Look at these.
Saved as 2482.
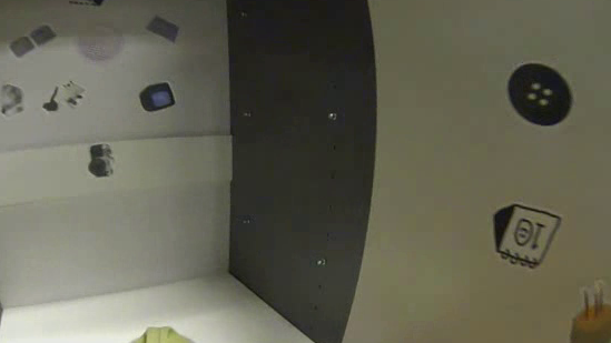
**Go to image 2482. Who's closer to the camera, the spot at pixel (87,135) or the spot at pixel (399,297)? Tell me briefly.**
Looks like the spot at pixel (399,297).

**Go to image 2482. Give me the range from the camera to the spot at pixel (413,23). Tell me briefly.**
Roughly 0.254 metres from the viewpoint.

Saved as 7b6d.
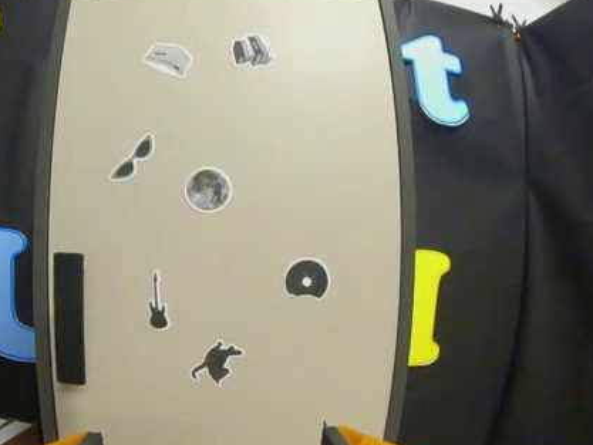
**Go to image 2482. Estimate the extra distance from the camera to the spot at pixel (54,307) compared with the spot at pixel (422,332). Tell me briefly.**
0.111 metres.

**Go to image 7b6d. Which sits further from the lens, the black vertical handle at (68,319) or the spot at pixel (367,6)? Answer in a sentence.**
The spot at pixel (367,6) is more distant.

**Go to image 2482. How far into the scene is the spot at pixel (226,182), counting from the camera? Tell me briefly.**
Close to 0.535 metres.

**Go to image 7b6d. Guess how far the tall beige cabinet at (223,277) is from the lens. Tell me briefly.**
Depth: 0.422 metres.

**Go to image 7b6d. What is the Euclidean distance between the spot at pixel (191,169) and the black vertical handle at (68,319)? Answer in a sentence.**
They're about 0.204 metres apart.

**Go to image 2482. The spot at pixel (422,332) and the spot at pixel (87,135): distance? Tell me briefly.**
Looks like 0.455 metres.

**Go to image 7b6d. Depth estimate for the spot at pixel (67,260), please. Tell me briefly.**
Close to 0.393 metres.

